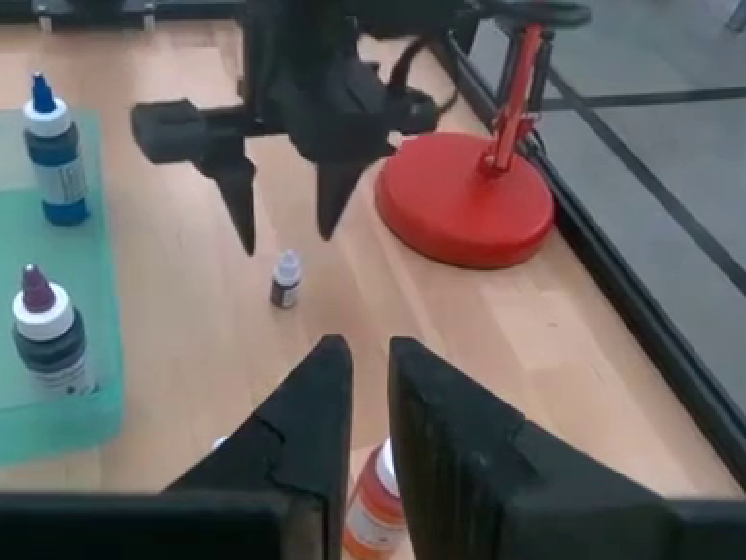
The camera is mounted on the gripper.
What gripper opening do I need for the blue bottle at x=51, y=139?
Around 1.2 in, I'd say.
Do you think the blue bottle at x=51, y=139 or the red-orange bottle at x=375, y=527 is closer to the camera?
The red-orange bottle is closer to the camera.
